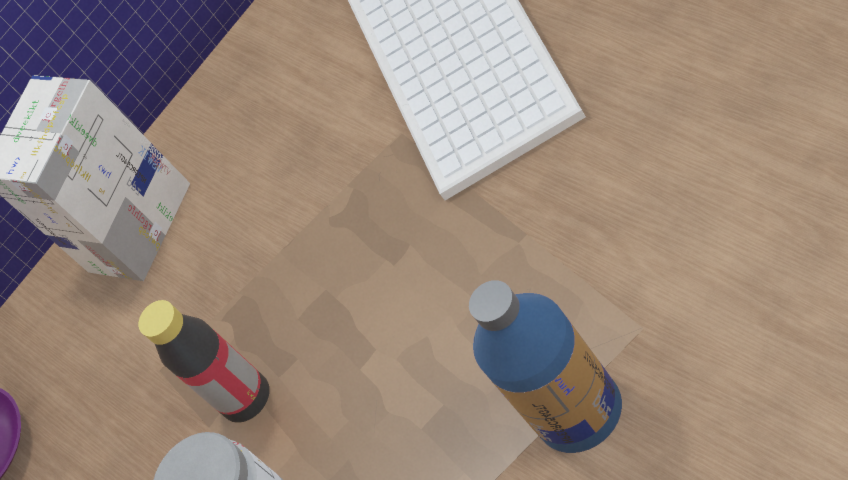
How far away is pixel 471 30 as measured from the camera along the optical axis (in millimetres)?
1438

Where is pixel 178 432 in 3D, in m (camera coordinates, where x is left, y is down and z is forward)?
(0.195, 0.153, 1.366)

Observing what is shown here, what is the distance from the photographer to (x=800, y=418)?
3.761ft

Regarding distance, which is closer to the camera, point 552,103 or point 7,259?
point 552,103

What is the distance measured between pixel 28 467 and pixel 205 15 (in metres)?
0.601

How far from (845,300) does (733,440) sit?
4.92 inches

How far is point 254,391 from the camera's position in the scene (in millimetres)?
1329

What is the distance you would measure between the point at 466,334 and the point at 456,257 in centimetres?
7.2

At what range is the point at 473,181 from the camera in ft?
4.480

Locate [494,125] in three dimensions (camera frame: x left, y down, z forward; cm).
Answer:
(-5.6, -9.2, 137.4)

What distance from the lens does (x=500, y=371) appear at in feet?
3.674

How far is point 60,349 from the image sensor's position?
4.817 ft

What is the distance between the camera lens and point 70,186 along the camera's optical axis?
4.528ft

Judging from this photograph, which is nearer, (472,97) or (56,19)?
(472,97)

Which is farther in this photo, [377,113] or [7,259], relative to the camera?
[7,259]

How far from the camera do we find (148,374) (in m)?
1.411

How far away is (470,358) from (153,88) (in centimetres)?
66.9
